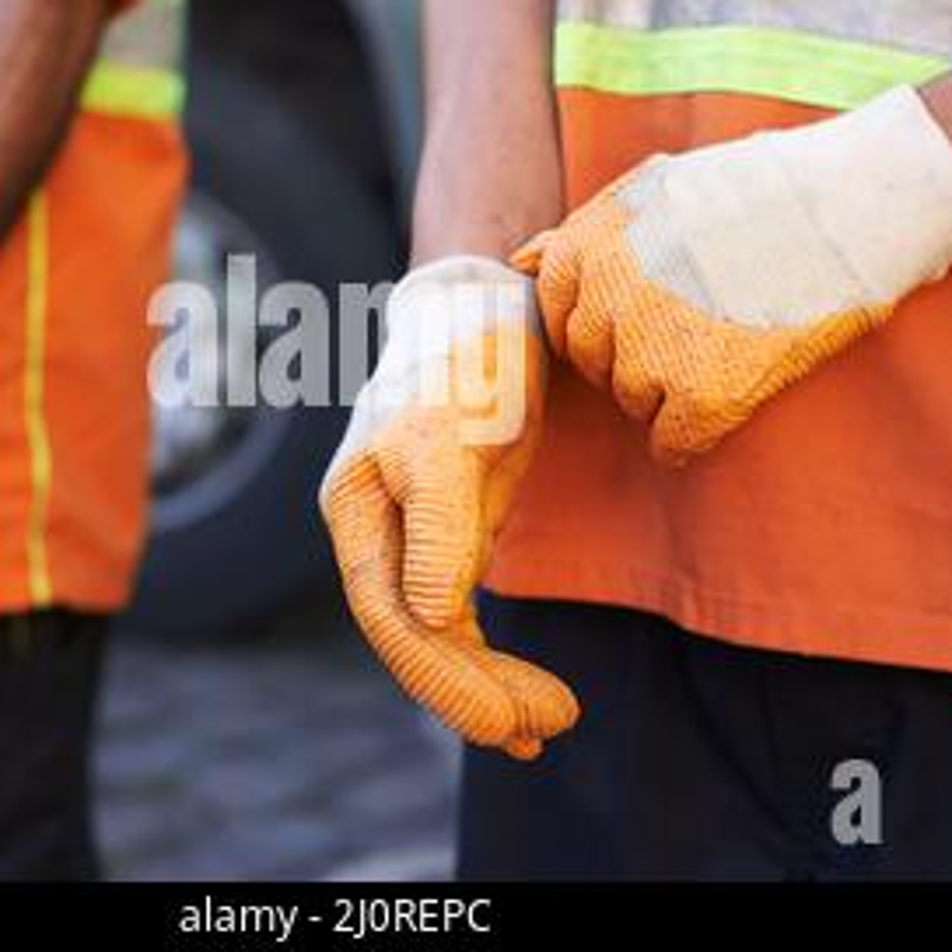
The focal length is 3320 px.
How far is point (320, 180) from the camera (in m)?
3.489
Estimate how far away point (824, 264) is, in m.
1.569
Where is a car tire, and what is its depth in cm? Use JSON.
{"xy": [285, 449], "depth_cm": 344.7}
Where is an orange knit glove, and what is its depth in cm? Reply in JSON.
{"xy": [446, 498], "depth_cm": 158.1}
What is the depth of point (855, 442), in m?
1.636
